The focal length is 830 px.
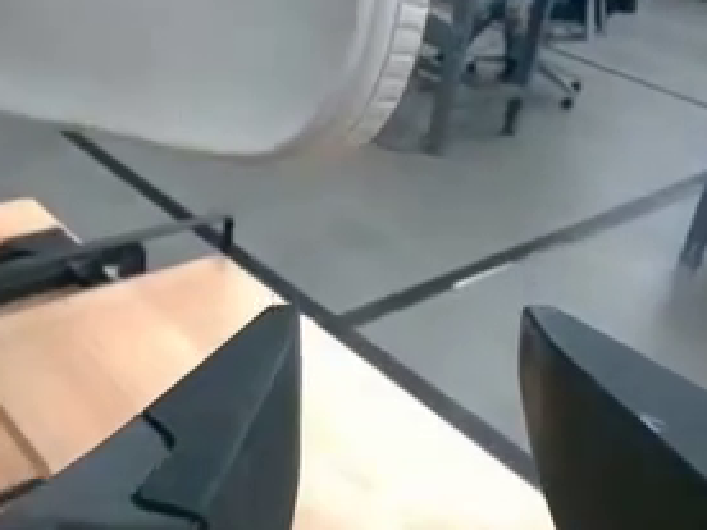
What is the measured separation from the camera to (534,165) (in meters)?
3.672

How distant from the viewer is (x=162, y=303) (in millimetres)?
548

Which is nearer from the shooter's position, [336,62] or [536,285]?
[336,62]

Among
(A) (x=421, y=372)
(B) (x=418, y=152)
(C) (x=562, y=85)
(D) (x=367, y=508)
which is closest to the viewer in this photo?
(D) (x=367, y=508)

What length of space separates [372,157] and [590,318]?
124.5cm

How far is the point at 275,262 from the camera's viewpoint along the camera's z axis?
8.646 feet

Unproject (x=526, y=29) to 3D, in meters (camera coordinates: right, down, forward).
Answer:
(0.803, -1.095, 3.789)

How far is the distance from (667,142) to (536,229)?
1.519 m

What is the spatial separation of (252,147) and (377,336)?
2170 mm

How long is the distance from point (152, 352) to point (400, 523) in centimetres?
18.0

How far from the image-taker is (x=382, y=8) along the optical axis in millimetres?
174

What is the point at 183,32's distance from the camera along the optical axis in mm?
200

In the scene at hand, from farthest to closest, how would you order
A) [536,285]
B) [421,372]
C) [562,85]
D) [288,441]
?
[562,85]
[536,285]
[421,372]
[288,441]

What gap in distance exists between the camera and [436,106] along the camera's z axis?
11.709 feet

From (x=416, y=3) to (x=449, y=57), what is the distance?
3.477m

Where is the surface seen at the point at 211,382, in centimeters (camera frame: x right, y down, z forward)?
(-1.3, 1.1, 8.0)

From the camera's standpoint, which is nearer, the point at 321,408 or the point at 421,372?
the point at 321,408

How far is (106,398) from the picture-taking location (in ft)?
1.513

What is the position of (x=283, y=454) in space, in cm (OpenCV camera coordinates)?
(-0.7, 1.8, 8.3)

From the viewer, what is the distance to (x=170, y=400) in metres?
0.077

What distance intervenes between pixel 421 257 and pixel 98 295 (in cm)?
228.9

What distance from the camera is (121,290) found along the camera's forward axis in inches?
21.77

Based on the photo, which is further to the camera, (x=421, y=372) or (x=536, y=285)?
(x=536, y=285)
